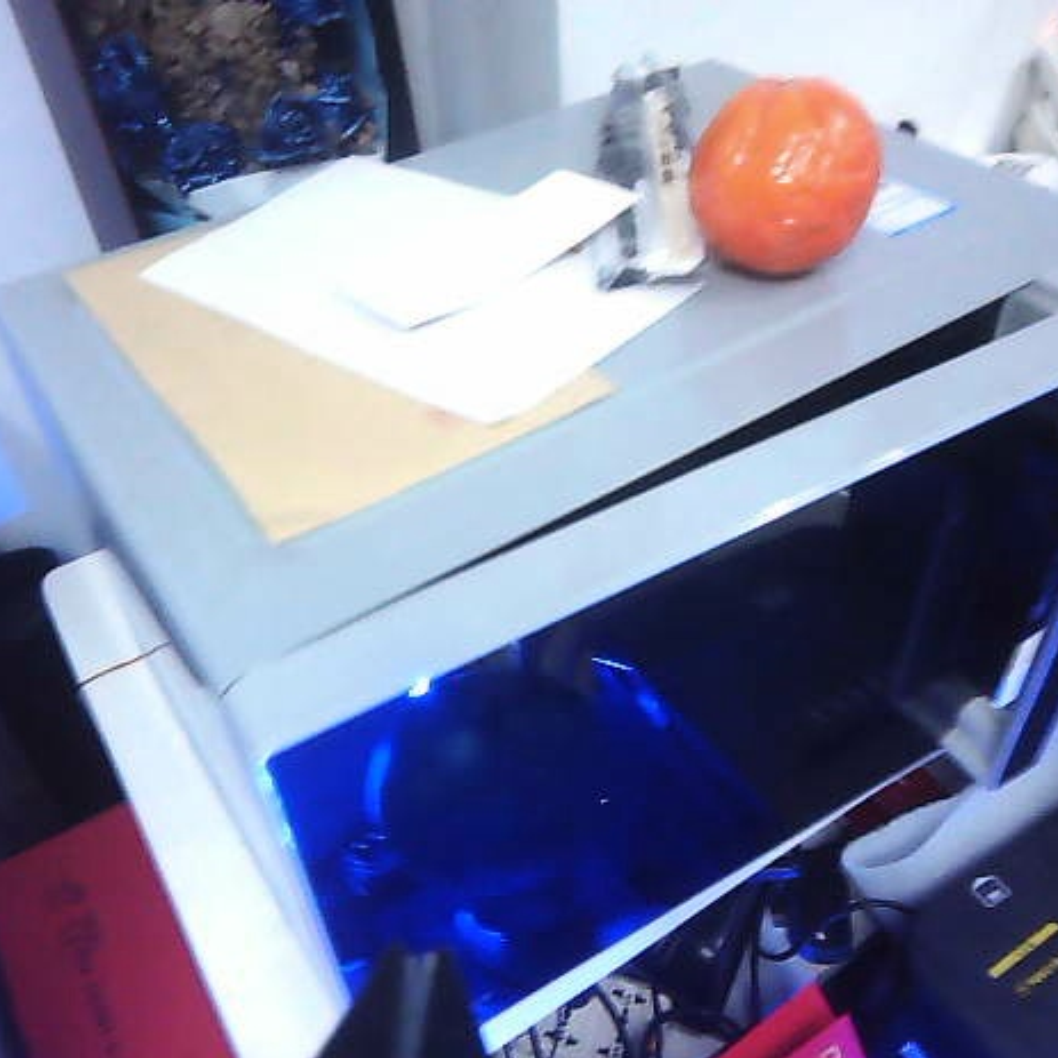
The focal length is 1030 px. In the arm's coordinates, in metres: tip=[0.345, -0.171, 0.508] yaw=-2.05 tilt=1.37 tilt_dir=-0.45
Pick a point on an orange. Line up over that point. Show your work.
Orange: pixel (787, 174)
Spot straight below the gripper: below the image
Offset right in the image ≈ 0.100 m
Offset up in the image ≈ 0.355 m
Image right, in the arm's axes = (cos(yaw), sin(yaw)) = (cos(-2.05), sin(-2.05)) = (-0.461, -0.887)
Image up, in the arm's axes = (-sin(yaw), cos(yaw)) = (0.887, -0.461)
Move = offset right * image right + offset up * image up = 0.100 * (-0.461, -0.887) + 0.355 * (0.887, -0.461) = (0.269, -0.252) m
New position = tip + move = (0.345, -0.171) + (0.269, -0.252) = (0.614, -0.423) m
Length of the move = sqrt(0.269^2 + (-0.252)^2) = 0.369 m
Already lined up (within 0.02 m)? 0.369 >= 0.02, so no
